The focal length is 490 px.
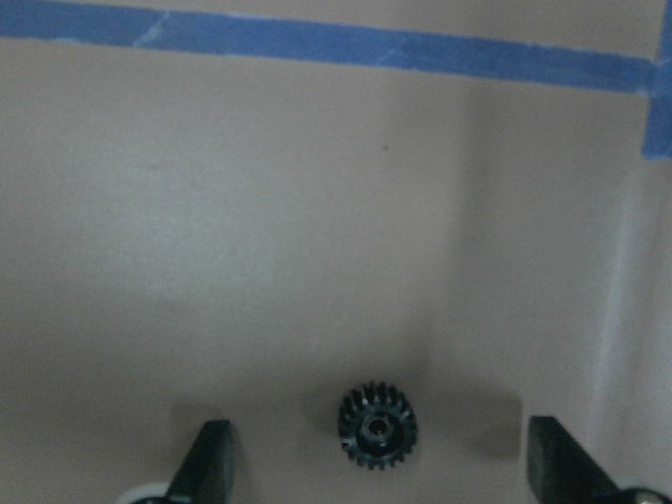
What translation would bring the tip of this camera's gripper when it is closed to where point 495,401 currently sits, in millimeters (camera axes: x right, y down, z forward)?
(34, -13, -14)

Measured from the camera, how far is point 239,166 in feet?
0.434

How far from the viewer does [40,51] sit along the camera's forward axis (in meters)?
0.126

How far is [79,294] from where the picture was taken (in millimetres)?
136

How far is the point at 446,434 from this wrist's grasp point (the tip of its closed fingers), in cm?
2.4

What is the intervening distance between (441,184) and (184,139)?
7.1 centimetres

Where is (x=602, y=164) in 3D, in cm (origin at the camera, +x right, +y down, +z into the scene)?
(7.4, -2.5, 13.6)

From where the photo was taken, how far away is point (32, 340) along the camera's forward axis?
0.137 meters

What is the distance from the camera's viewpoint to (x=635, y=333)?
5.69 inches

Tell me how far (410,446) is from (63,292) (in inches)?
4.19

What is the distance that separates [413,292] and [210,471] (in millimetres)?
71

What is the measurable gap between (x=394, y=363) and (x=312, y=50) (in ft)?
0.296

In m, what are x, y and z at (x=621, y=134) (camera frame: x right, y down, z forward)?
(0.079, -0.033, 0.135)

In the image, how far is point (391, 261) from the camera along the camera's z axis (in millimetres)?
138

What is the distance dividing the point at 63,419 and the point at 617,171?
0.174 metres

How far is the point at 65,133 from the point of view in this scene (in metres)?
0.129

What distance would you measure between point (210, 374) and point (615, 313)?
0.394 feet

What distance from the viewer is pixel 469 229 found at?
0.452ft

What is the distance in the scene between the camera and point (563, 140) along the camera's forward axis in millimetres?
135

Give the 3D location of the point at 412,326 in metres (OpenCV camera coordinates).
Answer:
(0.021, 0.021, 0.141)

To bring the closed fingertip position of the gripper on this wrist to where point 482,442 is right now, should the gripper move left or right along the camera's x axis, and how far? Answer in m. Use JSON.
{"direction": "right", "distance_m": 0.031}
